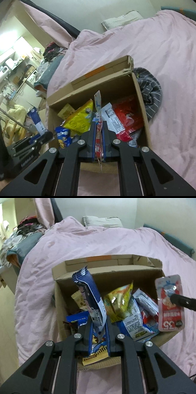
Question: How big is the depth gap between the spot at column 94, row 26 and the grey striped cloth at column 150, row 95? Answer in millimeters.
Answer: 946

Question: Tell me the distance from the viewpoint to the red bag at column 127, row 116. Answer in millimeters.
Answer: 193

Question: dist the spot at column 94, row 26 to the spot at column 168, row 57? Answer in millimeters.
Answer: 1366

Question: Which of the two, the spot at column 142, row 63 or the spot at column 151, row 39, is further from the camera?
Answer: spot at column 151, row 39

Question: Distance of the spot at column 90, row 78 from the lens? Answer in millimeters.
Answer: 395

